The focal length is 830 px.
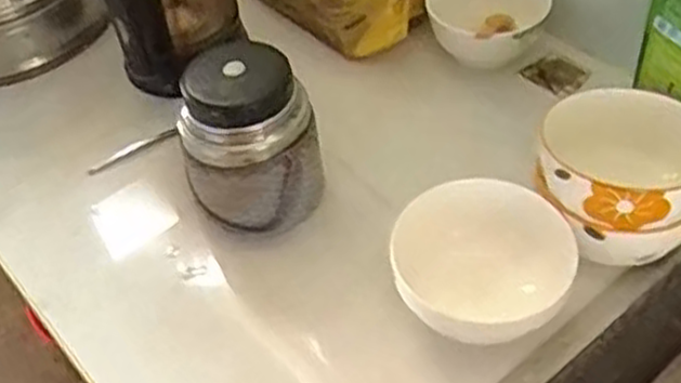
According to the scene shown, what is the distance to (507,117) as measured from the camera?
840 millimetres

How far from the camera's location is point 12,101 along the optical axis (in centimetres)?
88.9

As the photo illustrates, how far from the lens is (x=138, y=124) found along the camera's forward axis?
84.2 cm

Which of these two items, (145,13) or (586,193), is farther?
(145,13)

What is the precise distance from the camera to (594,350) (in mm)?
656

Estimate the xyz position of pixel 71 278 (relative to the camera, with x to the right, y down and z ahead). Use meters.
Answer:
(-0.237, 0.077, 0.737)

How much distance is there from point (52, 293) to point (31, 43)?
30.2cm

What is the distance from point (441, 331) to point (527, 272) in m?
0.082

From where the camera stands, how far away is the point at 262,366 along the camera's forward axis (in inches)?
25.86

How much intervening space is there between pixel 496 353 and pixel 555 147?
0.174 metres

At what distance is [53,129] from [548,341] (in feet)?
1.753

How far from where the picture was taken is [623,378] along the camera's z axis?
754 millimetres

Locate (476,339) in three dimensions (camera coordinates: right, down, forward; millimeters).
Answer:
(102, 110, 621)

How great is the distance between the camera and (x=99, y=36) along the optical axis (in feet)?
3.034

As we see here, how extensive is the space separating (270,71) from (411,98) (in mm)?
242

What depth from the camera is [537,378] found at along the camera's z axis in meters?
0.627

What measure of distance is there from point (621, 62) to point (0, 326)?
120.2cm

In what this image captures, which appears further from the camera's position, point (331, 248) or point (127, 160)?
point (127, 160)

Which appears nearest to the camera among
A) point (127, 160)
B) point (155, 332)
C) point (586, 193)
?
point (586, 193)

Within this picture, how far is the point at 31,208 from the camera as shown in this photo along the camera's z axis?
788 mm

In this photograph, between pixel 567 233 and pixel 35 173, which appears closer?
pixel 567 233

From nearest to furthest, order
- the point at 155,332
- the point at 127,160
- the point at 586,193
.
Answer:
1. the point at 586,193
2. the point at 155,332
3. the point at 127,160

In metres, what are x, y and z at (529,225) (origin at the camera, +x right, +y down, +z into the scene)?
(0.148, 0.027, 0.648)
